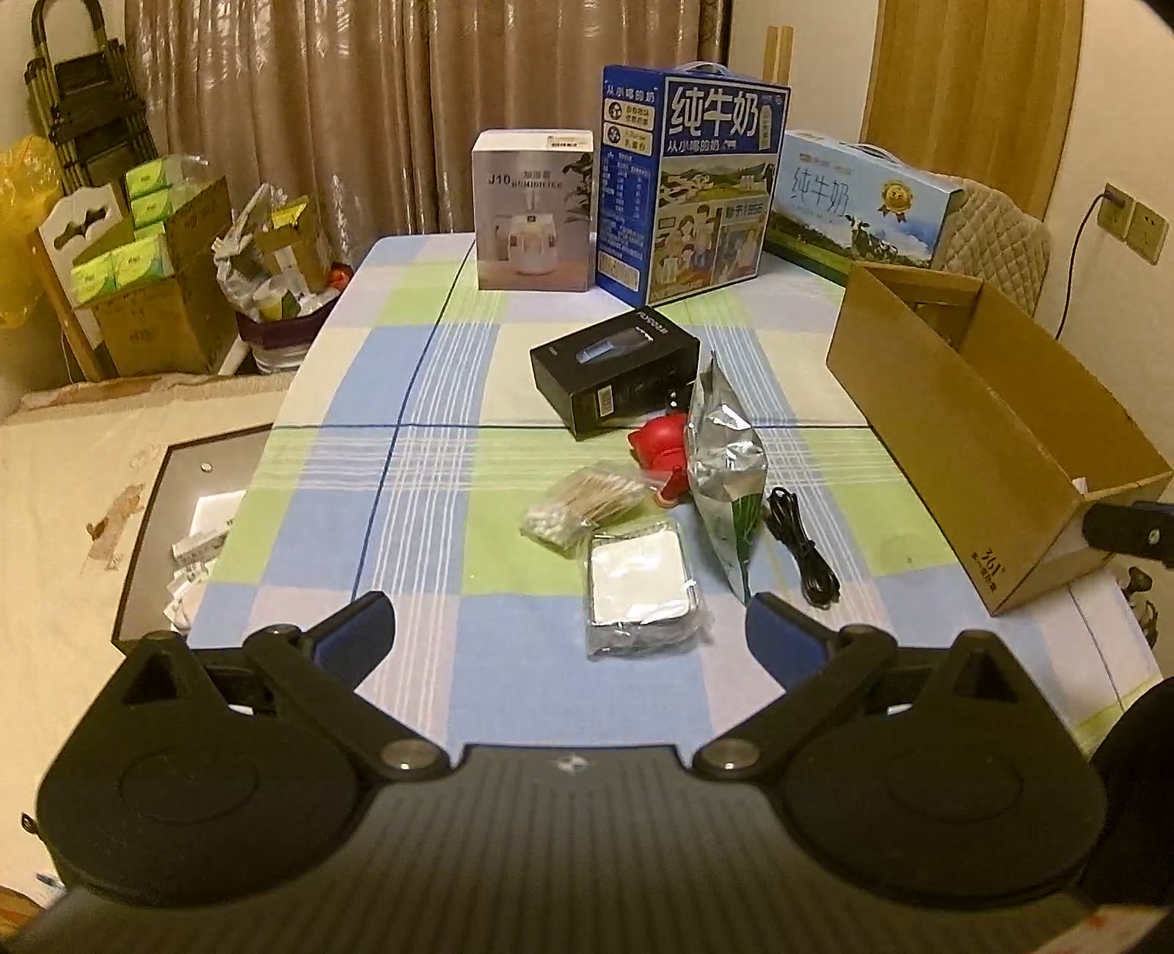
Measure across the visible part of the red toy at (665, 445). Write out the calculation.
True size ≈ 6.1 cm
Opposite edges: (653, 419), (687, 491)
Size in the image = sqrt((687 - 653)^2 + (491 - 419)^2) = 80 px
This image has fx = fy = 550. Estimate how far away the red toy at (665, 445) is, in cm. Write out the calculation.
Distance from the camera = focal length * true size / size in the image = 550 * 6.1 / 80 = 41.9 cm
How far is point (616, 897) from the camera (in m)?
0.039
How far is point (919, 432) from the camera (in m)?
0.407
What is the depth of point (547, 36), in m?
1.191
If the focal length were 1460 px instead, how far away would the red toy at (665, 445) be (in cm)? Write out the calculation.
Distance from the camera = focal length * true size / size in the image = 1460 * 6.1 / 80 = 111.3 cm
